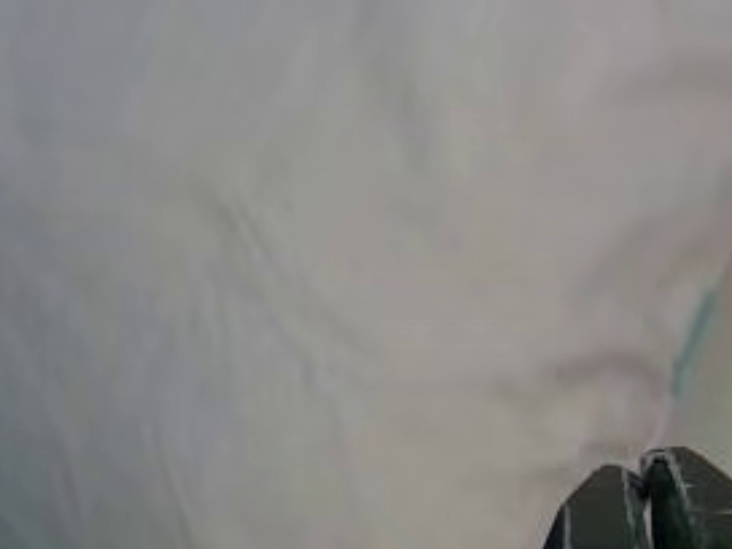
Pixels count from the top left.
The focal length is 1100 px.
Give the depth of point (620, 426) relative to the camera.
The camera is 0.258 m from point (620, 426).

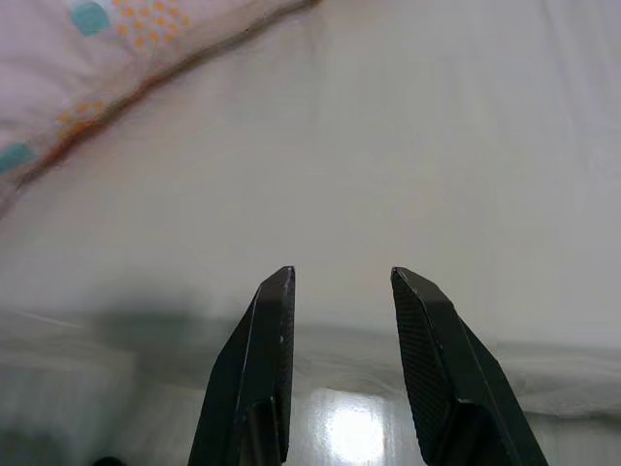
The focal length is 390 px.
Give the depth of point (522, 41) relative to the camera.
The camera is 0.451 m from point (522, 41).

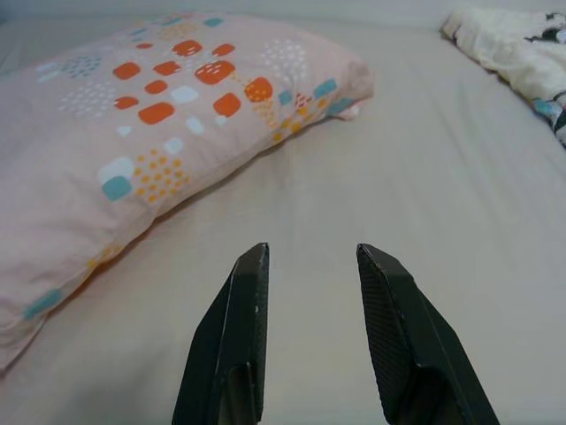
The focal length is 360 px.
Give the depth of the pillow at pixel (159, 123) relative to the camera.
The camera is 0.376 m from the pillow at pixel (159, 123).

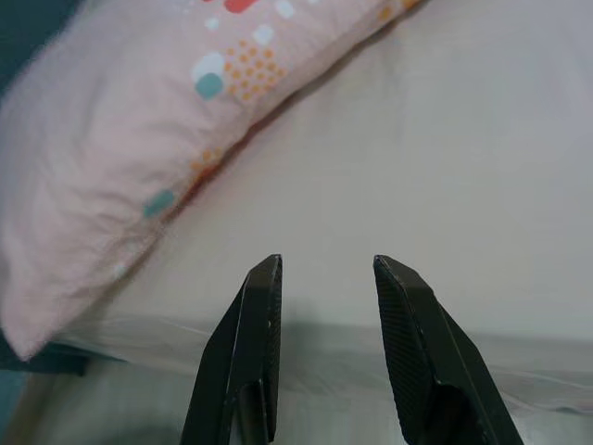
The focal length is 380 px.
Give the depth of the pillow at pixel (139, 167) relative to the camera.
The camera is 0.343 m from the pillow at pixel (139, 167).

